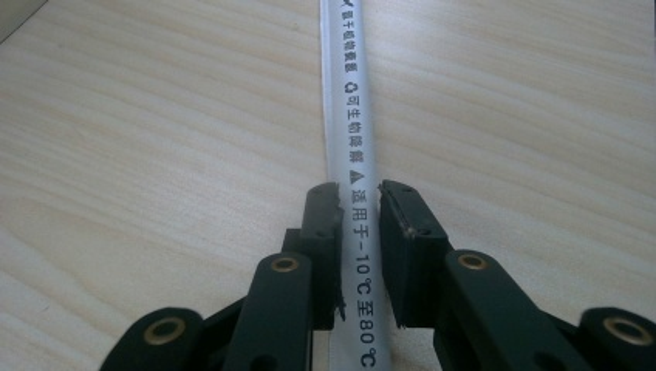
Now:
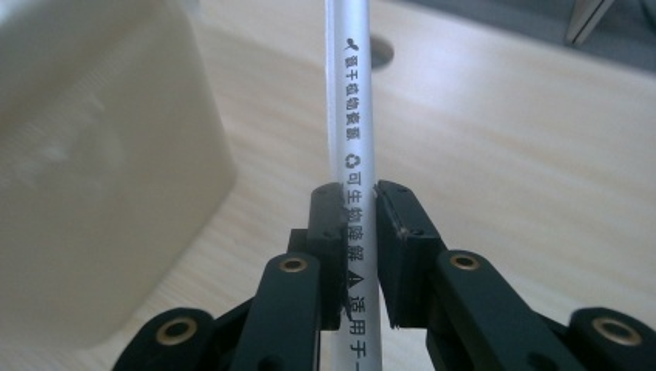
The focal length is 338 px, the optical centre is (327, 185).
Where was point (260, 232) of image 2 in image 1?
[98, 35]
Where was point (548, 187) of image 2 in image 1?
out of view
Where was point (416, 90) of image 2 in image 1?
out of view
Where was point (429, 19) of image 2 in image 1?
out of view
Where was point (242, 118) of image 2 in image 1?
out of view
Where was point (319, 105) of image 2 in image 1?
out of view
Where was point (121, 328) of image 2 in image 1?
out of view
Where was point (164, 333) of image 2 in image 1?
on the gripper
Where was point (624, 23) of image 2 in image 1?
out of view
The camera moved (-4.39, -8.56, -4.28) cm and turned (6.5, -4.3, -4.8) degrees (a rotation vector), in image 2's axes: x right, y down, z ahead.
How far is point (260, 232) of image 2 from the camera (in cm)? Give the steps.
Match in image 1: (98, 35)
Lens distortion: small
Corrected for the turn = (98, 35) rotated by (-6.5, 4.3, 4.8) degrees = (153, 68)
Disparity in y = 68 − 232 = -164 px
Pixels from centre = 68 − 185 = -117 px
Depth = (focal length × move down − pixels from centre × move ahead) / disparity = (338 × (-8.56) − (-117) × (-4.28)) / (-164) = (-2893.28 − 500.76) / (-164) = -3394.04 / (-164) = 20.7 cm
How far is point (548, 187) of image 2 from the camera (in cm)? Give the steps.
Match in image 1: out of view, so can't triangulate
Estimated depth ≈ 22.1 cm
